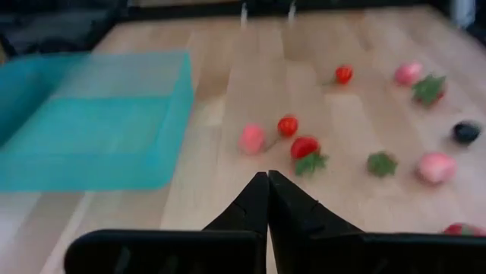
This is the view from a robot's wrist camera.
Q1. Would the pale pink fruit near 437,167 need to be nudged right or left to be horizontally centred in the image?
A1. Left

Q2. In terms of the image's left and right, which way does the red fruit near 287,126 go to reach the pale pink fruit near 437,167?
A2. Right

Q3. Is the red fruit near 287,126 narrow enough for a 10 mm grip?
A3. Nope

